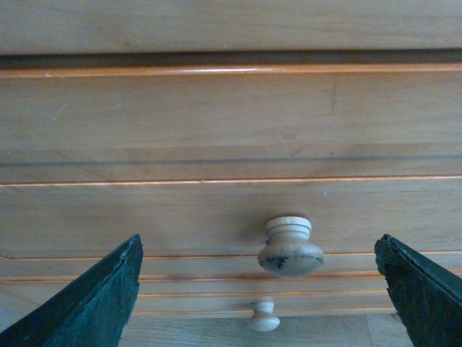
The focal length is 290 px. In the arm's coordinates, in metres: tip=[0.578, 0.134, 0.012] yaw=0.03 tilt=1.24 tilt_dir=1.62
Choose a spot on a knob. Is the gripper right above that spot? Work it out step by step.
Knob: pixel (289, 256)
Going straight down, the gripper lands at: (253, 253)
Gap right in the picture ≈ 0.012 m
Gap up in the picture ≈ -0.003 m
Picture right, in the arm's axes = (cos(yaw), sin(yaw)) = (cos(0.03), sin(0.03)) = (1.000, 0.030)
Picture up, in the arm's axes = (-sin(yaw), cos(yaw)) = (-0.030, 1.000)
Move = gap right × picture right + gap up × picture up = 0.012 × (1.000, 0.030) + (-0.003) × (-0.030, 1.000) = (0.012, -0.003) m
Target = tip + move = (0.578, 0.134) + (0.012, -0.003) = (0.590, 0.131) m
Distance to move = √(0.012² + (-0.003)²) = 0.012 m
Lined up (within 0.02 m)? 0.012 < 0.02, so yes
